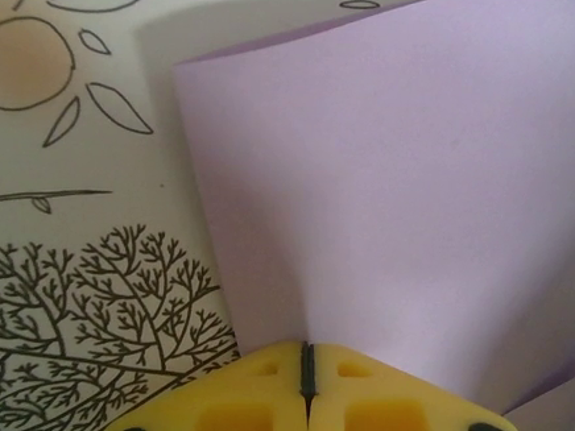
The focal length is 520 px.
From this vantage point, how far off is the sheet at pixel <398, 168>?
(a) 2.0 inches (b) 3.7 inches
b
Tell me how far into the scene pixel <114, 371> sits, measured from the camera.
(a) 1.6 inches (b) 0.8 inches (c) 3.2 inches (d) 6.5 inches
c
Order pixel <238, 392> and pixel <549, 20> by distance to the camera: which is closest?
(a) pixel <238, 392> (b) pixel <549, 20>
a
